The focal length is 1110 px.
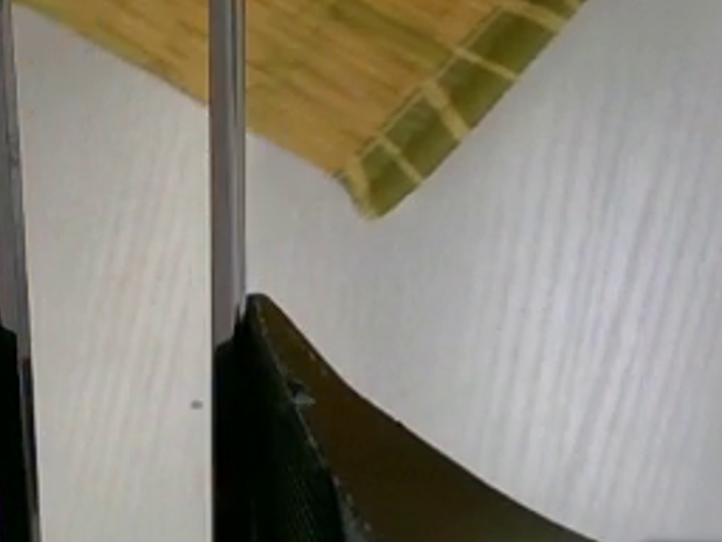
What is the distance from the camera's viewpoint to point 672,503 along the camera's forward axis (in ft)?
1.110

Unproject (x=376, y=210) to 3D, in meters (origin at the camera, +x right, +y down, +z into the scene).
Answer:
(0.003, -0.016, 0.289)

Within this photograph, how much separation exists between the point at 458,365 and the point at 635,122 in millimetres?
83

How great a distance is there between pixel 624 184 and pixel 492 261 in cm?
4.1

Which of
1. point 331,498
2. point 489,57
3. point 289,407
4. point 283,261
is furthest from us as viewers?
point 283,261

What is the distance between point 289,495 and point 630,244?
0.234 m

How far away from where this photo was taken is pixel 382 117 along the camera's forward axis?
287mm

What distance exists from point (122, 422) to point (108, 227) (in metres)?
0.059

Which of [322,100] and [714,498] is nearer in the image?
[322,100]

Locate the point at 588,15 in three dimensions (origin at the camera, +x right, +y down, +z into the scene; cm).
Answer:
(6.1, -7.0, 31.1)

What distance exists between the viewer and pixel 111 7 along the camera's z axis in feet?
0.925

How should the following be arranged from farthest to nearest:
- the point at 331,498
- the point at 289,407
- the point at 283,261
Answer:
1. the point at 283,261
2. the point at 289,407
3. the point at 331,498

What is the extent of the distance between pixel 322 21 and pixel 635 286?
0.115 m

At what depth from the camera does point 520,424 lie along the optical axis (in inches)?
13.09

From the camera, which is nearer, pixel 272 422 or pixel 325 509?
pixel 325 509

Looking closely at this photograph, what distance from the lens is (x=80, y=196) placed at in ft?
1.036

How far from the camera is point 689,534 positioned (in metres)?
0.339

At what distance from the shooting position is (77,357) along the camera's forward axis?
32.5 cm

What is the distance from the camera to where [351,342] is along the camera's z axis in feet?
1.071

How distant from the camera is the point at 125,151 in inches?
12.35

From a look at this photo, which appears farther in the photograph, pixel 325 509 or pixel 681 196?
pixel 681 196

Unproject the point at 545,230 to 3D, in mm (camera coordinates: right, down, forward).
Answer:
(50, -12, 322)

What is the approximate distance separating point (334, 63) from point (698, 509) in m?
0.163
